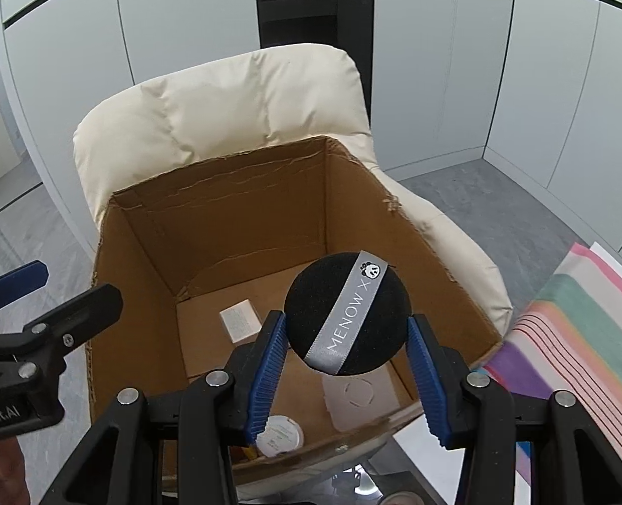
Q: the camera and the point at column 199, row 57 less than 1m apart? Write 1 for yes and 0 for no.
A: 1
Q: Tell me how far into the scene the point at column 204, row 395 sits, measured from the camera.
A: 7.1cm
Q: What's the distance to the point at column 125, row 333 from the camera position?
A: 24.7cm
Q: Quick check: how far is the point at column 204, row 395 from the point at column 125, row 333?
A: 23.4cm
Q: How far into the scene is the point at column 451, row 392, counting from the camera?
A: 7.0cm
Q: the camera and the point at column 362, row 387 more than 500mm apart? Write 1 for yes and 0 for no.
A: 0
